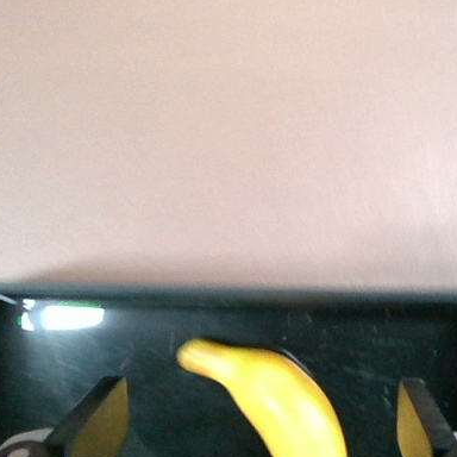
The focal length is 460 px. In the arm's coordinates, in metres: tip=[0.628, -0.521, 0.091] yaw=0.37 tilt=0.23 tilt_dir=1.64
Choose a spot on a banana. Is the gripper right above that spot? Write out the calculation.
Banana: pixel (294, 417)
Where the gripper would land: (262, 371)
Offset right in the image ≈ 0.015 m
Offset up in the image ≈ -0.021 m
Image right, in the arm's axes = (cos(yaw), sin(yaw)) = (cos(0.37), sin(0.37)) = (0.932, 0.362)
Image up, in the arm's axes = (-sin(yaw), cos(yaw)) = (-0.362, 0.932)
Move = offset right × image right + offset up × image up = 0.015 × (0.932, 0.362) + (-0.021) × (-0.362, 0.932) = (0.022, -0.014) m
New position = tip + move = (0.628, -0.521) + (0.022, -0.014) = (0.650, -0.535) m
Length of the move = √(0.022² + (-0.014)²) = 0.026 m
Lined up (within 0.02 m)? 0.026 ≥ 0.02, so no
